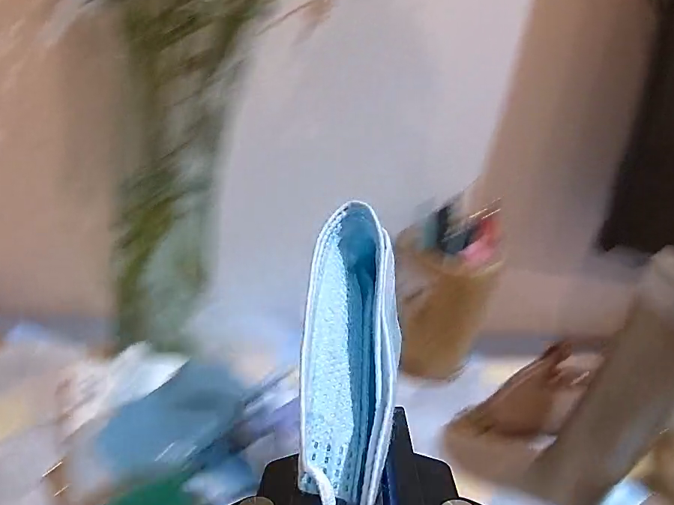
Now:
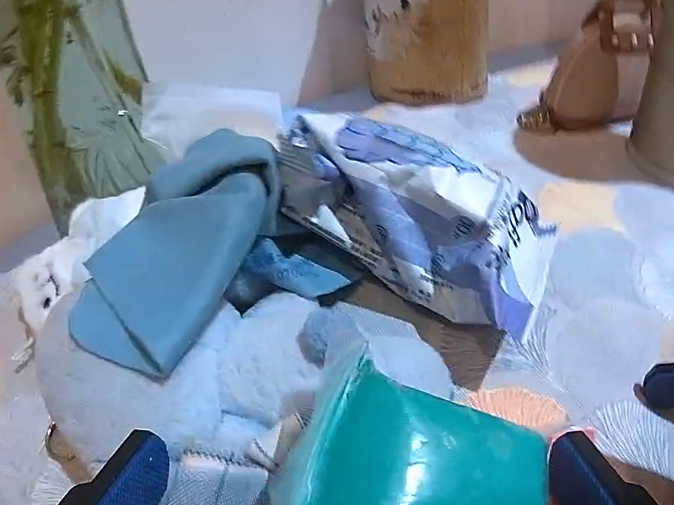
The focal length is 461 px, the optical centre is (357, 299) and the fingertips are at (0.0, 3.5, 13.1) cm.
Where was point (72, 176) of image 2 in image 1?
[136, 313]
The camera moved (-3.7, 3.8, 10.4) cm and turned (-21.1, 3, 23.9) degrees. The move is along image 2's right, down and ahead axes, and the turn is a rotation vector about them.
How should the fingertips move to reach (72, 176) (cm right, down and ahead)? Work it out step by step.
In image 1: (136, 313)
Lens distortion: too large to triangulate
Estimated depth: about 21.1 cm
Right of the camera: about -15.6 cm
Down from the camera: about -6.8 cm
Offset = (right, down, depth) - fingertips = (-15.6, -6.8, 21.1) - (0.0, 3.5, 13.1) = (-15.6, -10.3, 8.0) cm
Between the fingers? no
